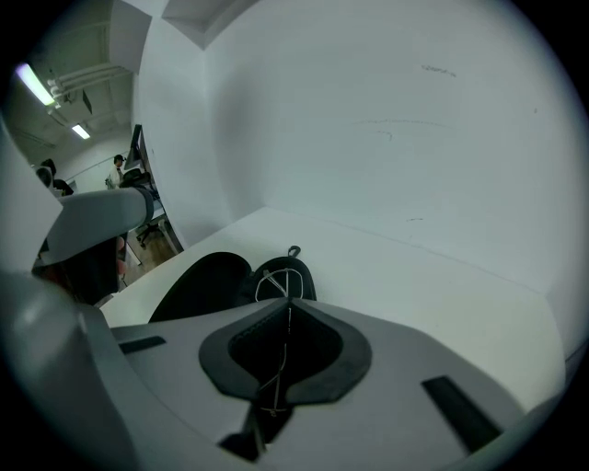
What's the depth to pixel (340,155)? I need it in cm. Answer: 21.3
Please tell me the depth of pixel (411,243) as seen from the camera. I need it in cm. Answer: 20.8
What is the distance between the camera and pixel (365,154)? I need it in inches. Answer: 7.5
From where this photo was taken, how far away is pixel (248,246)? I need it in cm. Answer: 24.9
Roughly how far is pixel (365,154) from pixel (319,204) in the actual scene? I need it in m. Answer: 0.132
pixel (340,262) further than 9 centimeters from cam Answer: yep
